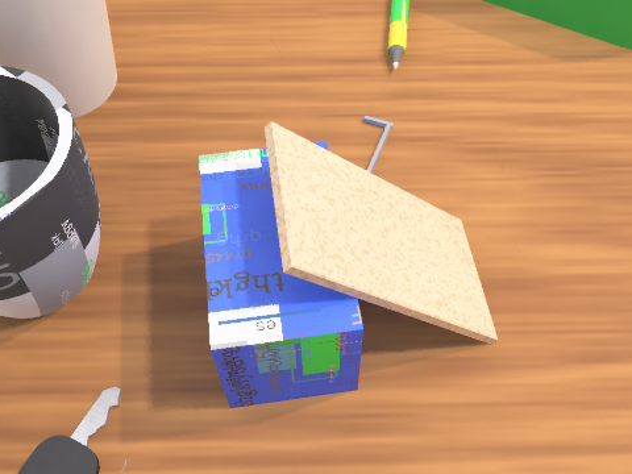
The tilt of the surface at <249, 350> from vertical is 1°.
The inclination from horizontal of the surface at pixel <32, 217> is 90°.
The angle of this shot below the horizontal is 56°.
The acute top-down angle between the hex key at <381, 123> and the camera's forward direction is 22°.
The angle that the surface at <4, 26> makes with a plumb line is 7°.
